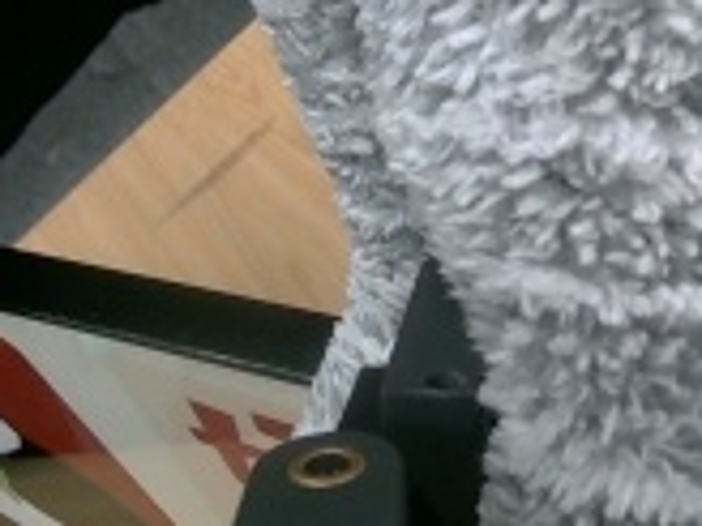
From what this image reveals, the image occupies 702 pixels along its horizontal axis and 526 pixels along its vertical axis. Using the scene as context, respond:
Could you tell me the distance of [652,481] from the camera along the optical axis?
0.225 ft

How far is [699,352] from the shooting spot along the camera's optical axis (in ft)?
0.220

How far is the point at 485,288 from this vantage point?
0.076 meters

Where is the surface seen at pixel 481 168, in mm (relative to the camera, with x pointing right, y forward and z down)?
(10, 74, -8)

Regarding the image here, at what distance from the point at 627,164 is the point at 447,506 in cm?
3.2

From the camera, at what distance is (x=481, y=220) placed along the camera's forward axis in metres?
0.074

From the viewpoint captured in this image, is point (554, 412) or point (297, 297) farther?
point (297, 297)

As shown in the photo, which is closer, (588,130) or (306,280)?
(588,130)

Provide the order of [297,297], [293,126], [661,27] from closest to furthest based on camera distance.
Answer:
[661,27]
[297,297]
[293,126]

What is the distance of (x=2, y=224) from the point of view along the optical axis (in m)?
1.458

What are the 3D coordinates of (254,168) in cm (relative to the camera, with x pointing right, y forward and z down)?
(-5.2, 56.3, -5.5)

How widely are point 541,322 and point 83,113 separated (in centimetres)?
148.3

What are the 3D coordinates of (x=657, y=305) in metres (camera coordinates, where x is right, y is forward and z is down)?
(0.023, 0.068, 0.003)

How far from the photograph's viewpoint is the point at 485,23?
0.072m

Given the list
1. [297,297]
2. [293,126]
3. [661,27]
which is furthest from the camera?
[293,126]

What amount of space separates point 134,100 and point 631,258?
143.8cm

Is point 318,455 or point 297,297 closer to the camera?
point 318,455

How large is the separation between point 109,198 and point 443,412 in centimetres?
54.0

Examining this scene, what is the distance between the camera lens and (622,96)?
0.068 metres

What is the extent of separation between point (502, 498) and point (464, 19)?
0.127ft

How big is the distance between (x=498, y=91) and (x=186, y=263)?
494 millimetres

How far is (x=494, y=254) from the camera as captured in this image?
74 mm

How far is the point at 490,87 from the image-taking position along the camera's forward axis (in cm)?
7.2
